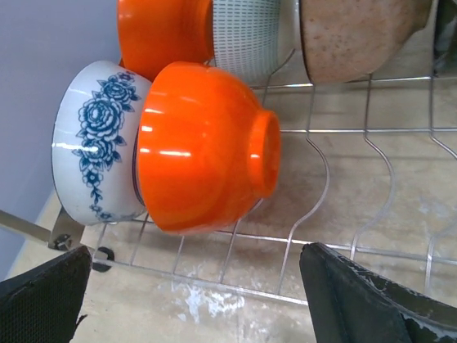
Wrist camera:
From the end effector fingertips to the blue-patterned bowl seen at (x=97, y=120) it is 10.8 cm.
